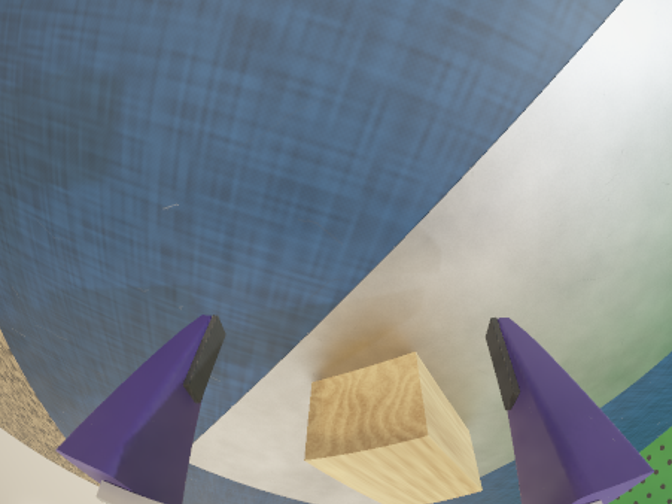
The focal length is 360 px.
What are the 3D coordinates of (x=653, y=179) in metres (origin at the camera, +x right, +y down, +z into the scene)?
(0.132, -0.027, 0.105)

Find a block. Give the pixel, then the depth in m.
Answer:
(391, 436), 0.134 m

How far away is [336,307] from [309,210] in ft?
0.150

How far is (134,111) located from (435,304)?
0.459 ft

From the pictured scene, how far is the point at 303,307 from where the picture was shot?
0.152 metres

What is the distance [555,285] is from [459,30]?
114mm

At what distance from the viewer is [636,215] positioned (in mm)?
115

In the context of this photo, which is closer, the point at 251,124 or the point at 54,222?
the point at 251,124

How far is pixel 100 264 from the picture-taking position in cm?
15.0

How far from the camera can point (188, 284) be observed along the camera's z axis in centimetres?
15.0

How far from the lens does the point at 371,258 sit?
135 millimetres

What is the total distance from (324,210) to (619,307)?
0.159 m

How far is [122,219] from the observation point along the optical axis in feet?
0.441

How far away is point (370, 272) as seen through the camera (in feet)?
0.454

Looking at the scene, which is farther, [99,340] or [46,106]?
[99,340]

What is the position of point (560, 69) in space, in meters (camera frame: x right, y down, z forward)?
(0.072, -0.059, 0.089)

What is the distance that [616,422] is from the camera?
226mm

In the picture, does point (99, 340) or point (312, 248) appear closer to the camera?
point (312, 248)
